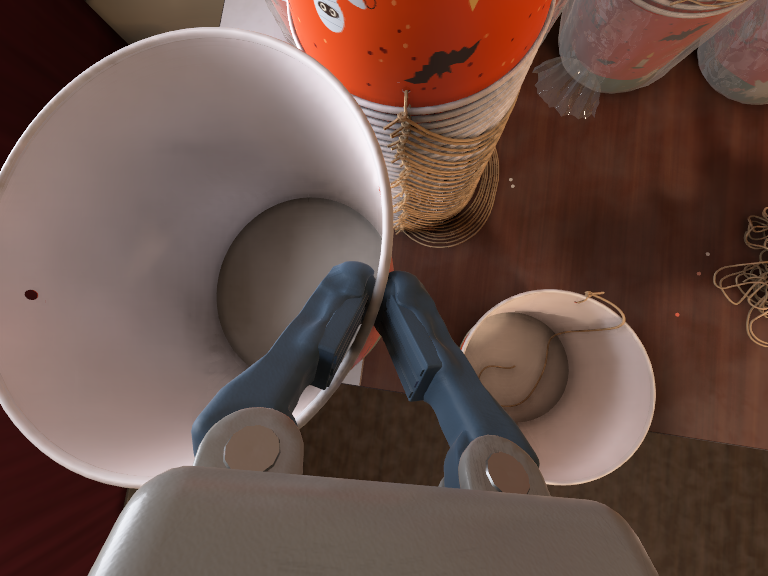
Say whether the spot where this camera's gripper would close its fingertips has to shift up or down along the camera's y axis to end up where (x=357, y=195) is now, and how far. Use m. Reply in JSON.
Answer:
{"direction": "up", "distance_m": 0.061}

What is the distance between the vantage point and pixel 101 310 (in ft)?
0.593

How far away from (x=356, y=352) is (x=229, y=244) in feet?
0.668

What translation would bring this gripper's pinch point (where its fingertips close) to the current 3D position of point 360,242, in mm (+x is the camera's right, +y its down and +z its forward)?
(-13, -34, 127)

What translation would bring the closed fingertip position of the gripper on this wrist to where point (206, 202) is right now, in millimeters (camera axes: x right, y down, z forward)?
(-117, -59, 107)

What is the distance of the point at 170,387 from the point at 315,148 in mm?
155

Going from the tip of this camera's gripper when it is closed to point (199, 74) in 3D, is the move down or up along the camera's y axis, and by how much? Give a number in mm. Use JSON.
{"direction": "up", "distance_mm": 100}

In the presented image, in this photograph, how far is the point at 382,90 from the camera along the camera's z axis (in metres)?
0.203

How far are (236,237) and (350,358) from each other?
0.669 ft

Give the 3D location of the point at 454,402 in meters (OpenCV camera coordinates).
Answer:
(0.018, 0.029, 0.085)

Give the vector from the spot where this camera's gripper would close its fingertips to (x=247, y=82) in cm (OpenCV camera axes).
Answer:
(-6.0, -9.7, 3.5)

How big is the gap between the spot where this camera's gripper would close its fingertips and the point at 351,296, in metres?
0.022

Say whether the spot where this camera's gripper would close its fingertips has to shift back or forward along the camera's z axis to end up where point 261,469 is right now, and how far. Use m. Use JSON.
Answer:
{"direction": "back", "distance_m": 0.066}

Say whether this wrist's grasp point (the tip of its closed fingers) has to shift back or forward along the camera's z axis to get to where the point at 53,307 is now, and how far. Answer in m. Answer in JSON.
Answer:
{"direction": "forward", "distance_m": 0.038}

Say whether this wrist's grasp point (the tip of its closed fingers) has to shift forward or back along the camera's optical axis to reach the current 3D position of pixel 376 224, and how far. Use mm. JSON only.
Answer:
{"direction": "forward", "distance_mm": 110}

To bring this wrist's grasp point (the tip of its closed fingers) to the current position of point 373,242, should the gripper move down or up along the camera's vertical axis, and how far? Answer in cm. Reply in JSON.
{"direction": "up", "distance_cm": 3.4}

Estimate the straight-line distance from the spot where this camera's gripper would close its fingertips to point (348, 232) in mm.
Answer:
138

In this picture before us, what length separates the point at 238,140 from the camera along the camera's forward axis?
0.199 metres

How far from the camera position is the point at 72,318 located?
0.546ft

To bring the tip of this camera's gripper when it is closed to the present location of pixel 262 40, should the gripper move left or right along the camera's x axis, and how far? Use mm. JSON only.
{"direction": "left", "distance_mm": 43}
